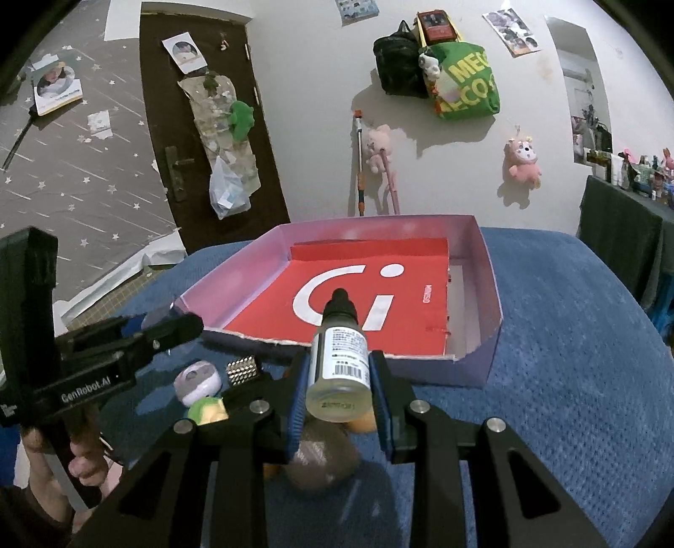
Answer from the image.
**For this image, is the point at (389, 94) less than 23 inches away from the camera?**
No.

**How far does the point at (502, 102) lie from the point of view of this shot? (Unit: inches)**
I'd say 31 inches.

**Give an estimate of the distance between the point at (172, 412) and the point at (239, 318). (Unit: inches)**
roughly 6 inches

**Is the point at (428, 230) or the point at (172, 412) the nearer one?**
The closer one is the point at (172, 412).

